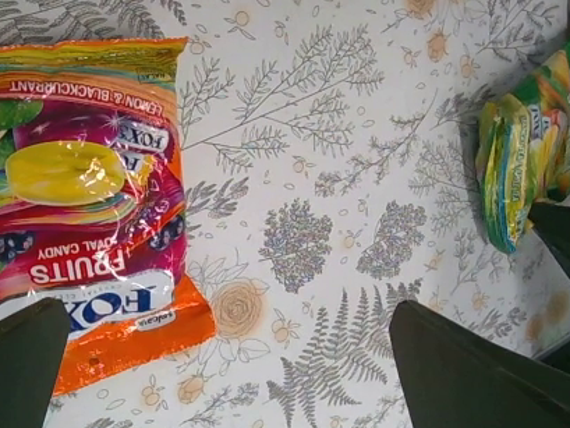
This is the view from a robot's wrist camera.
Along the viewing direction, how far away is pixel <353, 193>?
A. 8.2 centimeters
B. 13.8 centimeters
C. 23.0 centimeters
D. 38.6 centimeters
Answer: D
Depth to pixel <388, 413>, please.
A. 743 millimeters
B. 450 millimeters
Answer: B
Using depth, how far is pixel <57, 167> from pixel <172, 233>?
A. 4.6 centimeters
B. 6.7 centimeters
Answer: B
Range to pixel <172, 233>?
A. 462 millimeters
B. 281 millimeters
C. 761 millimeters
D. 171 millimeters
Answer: B
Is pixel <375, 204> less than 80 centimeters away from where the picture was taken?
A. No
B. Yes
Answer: B
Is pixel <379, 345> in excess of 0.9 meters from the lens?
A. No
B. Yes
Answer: A
